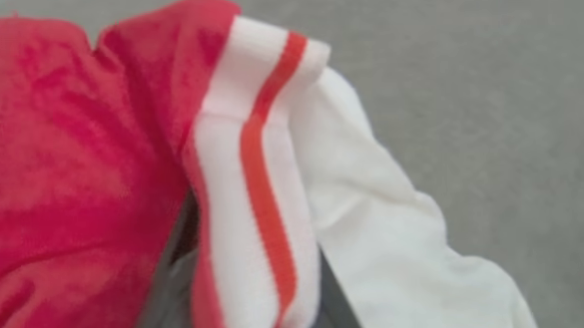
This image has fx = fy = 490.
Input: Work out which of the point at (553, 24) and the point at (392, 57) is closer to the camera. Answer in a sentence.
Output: The point at (392, 57) is closest.
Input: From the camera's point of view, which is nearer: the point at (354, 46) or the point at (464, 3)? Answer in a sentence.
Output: Pretty sure it's the point at (354, 46).
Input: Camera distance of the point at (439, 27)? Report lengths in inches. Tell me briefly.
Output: Estimated at 13.5 inches.
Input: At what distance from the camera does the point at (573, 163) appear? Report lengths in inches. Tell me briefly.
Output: Estimated at 12.4 inches.
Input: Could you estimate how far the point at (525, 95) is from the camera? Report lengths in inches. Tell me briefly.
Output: Estimated at 13.1 inches.
